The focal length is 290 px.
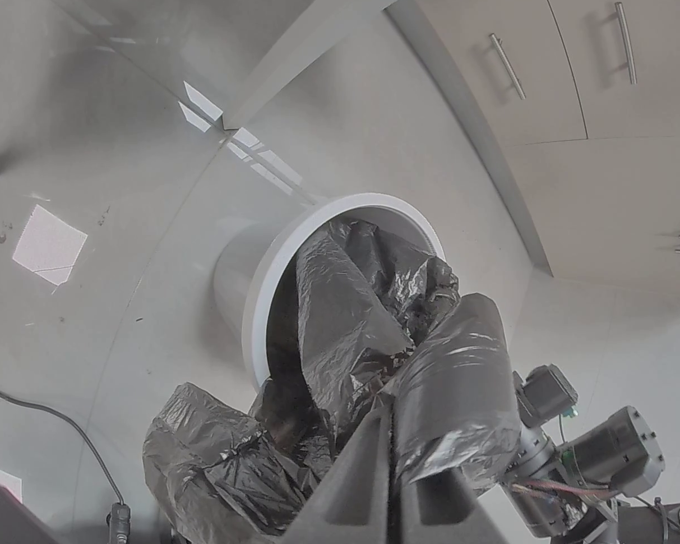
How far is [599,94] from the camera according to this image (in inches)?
13.85

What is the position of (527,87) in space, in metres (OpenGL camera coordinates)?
(0.366, 0.377, -0.444)

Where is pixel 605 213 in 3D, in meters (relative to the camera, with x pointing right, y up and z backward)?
(0.732, 0.163, -0.593)

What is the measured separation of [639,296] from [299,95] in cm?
133.5

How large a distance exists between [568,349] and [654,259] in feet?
1.599

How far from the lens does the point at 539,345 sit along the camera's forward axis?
101.1 cm

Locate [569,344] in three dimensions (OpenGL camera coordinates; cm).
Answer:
(90.4, -30.1, -91.8)

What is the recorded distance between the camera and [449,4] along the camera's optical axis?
37.7 centimetres

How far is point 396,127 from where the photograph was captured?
0.571 meters

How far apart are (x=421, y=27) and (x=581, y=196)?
59.8cm

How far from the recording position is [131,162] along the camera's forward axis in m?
0.321

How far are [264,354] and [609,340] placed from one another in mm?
1246

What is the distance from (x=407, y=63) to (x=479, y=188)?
42.9 cm

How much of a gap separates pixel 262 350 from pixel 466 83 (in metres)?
0.649

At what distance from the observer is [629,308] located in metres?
0.782

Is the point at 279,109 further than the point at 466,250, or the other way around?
the point at 466,250

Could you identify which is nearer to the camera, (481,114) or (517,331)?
(481,114)

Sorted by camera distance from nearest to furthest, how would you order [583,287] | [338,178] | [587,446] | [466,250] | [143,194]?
1. [587,446]
2. [143,194]
3. [338,178]
4. [466,250]
5. [583,287]

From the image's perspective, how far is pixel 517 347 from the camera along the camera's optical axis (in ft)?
3.535

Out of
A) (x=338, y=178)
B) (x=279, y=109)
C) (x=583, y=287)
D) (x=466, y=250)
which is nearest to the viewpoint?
(x=279, y=109)

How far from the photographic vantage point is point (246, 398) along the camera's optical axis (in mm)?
460

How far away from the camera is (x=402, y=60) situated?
1.809 feet

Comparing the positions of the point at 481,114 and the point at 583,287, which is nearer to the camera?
the point at 481,114
